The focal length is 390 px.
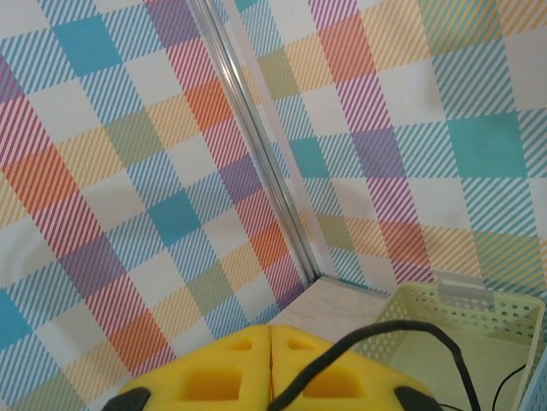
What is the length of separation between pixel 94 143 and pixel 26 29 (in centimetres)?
20.3

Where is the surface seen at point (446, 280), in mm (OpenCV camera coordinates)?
(298, 130, 671)

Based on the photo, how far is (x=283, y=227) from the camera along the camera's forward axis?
0.93 meters

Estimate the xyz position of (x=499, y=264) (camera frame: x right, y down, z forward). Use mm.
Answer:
(335, 87, 578)

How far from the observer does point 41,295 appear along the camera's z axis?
63.7 centimetres

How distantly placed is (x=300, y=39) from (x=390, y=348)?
0.53 metres

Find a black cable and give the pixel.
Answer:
[387,328]

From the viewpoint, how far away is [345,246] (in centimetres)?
84.1

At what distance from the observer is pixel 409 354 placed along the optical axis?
623 millimetres

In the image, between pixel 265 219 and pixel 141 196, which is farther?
pixel 265 219

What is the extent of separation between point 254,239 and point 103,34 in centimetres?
50.9

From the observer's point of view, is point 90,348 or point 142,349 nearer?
point 90,348

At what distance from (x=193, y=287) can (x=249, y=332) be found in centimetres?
74.9

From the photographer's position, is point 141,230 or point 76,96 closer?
point 76,96

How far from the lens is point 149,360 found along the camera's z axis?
2.476 feet

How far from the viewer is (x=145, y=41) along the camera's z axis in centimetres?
71.6

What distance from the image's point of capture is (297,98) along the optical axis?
0.72 metres

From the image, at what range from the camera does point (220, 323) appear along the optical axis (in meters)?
0.85
